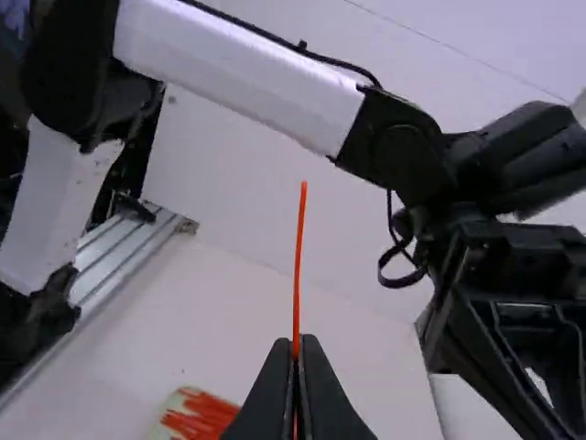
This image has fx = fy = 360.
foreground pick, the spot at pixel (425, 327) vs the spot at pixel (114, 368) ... the spot at pixel (425, 327)
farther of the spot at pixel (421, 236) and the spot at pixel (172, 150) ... the spot at pixel (172, 150)
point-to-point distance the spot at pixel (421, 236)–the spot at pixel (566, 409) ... 12 cm
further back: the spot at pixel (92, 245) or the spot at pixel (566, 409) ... the spot at pixel (92, 245)
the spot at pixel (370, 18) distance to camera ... 68 cm
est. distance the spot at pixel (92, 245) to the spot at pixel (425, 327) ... 66 cm
